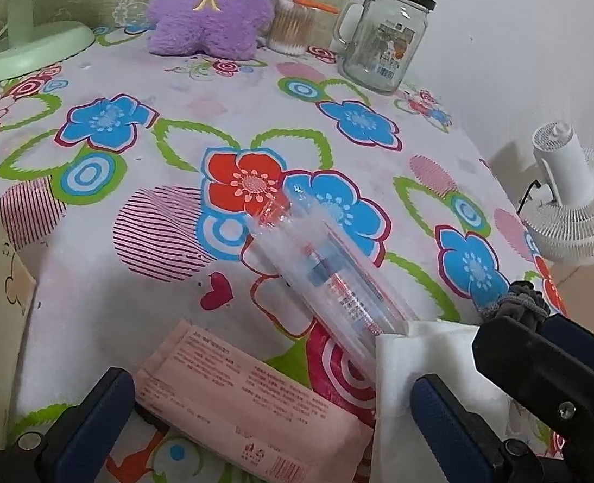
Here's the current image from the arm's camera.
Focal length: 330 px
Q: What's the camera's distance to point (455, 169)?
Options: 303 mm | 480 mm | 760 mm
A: 303 mm
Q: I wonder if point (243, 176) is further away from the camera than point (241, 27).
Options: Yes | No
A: No
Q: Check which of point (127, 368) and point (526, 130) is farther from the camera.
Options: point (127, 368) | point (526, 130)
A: point (526, 130)
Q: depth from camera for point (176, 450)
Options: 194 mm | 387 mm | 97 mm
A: 97 mm
